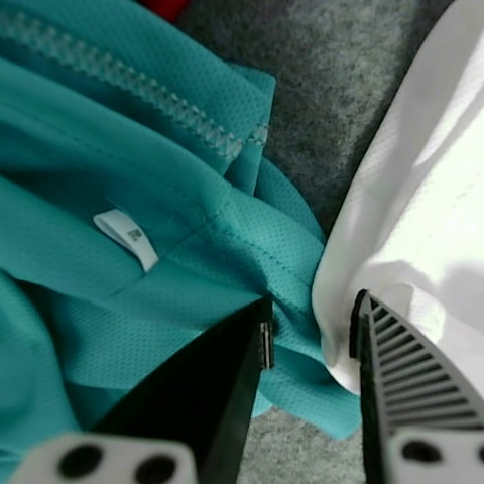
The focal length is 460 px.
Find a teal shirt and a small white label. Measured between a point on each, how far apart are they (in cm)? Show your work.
Teal shirt: pixel (106, 111), depth ≈ 9.5 cm
Small white label: pixel (114, 224), depth ≈ 10.9 cm
Gap across the image ≈ 2.3 cm
Depth gap = 10.9 − 9.5 = 1.4 cm
Distance = √(gap across the image² + depth gap²) = √(2.3² + 1.4²) = 2.7 cm
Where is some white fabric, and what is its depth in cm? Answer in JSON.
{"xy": [482, 201], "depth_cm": 12.6}
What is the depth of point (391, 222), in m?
0.12
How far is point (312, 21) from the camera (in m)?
0.12
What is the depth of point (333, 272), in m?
0.13
